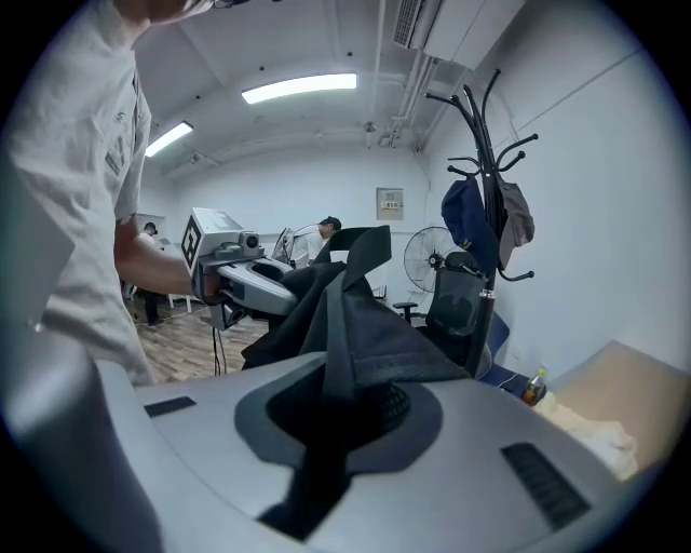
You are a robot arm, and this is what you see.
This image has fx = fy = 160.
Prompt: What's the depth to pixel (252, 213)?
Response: I'd estimate 2.666 m.

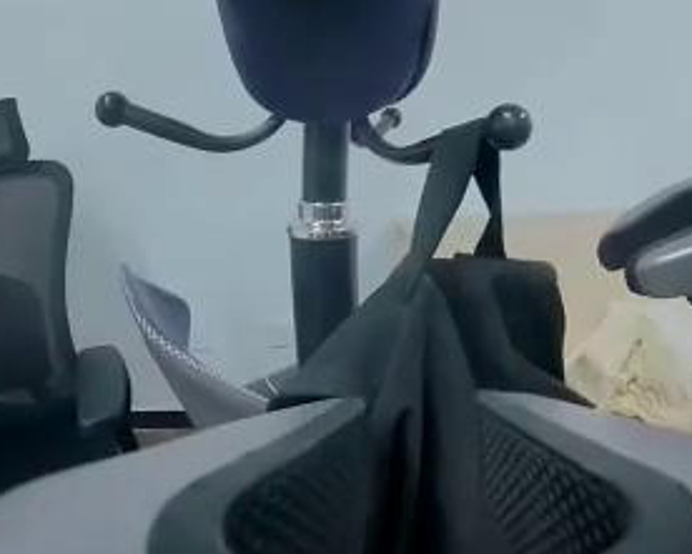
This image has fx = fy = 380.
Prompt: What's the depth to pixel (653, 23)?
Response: I'd estimate 0.993 m.

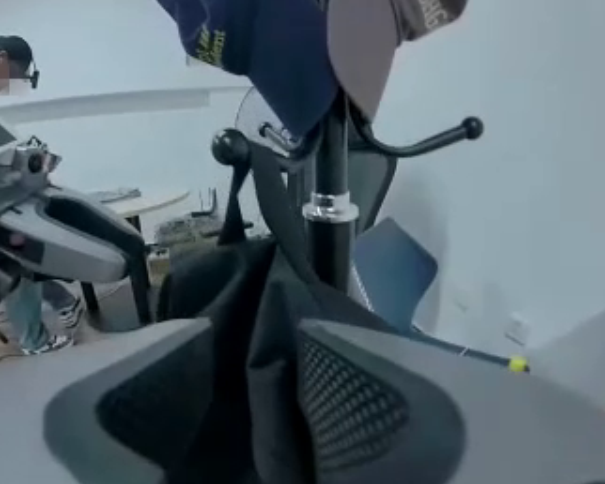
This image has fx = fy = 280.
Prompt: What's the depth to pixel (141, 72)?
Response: I'd estimate 1.834 m.

